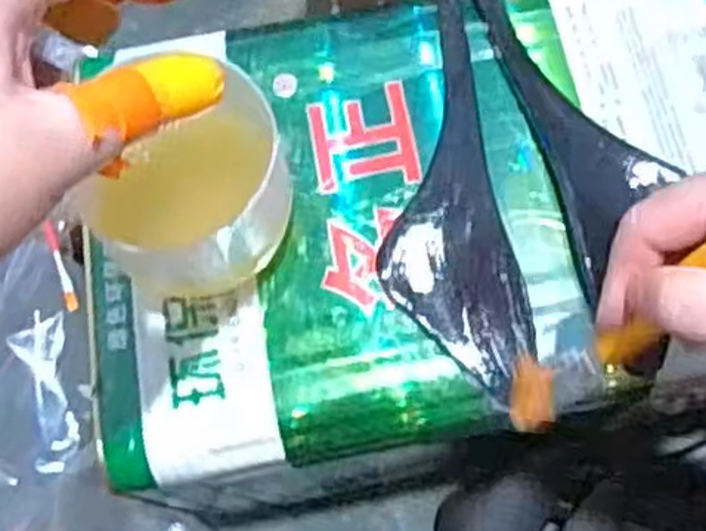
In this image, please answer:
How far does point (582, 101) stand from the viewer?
467 millimetres

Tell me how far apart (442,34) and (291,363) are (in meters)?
0.184

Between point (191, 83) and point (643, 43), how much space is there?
290 millimetres

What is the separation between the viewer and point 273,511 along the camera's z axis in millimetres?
659

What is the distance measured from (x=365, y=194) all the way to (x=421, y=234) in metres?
0.040

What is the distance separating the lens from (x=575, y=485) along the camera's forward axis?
620 millimetres

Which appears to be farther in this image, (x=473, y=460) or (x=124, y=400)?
(x=473, y=460)

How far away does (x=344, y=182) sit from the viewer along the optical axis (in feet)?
1.545

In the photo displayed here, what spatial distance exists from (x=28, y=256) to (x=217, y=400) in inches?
10.11

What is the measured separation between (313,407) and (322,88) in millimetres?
162

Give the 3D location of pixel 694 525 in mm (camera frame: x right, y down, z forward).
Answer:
(217, 163, 608)

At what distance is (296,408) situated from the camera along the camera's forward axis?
0.447m

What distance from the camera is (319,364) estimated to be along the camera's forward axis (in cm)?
44.6

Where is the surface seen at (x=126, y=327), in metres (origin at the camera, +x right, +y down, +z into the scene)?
(-0.108, 0.028, 0.460)

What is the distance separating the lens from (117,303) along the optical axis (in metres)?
0.463

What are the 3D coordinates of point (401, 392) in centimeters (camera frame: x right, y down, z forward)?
(2.3, 5.8, 44.3)

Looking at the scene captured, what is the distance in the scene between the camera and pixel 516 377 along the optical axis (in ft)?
1.378

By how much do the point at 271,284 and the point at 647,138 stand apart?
20.0cm

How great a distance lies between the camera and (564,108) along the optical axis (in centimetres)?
45.4

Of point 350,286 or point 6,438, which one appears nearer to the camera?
point 350,286
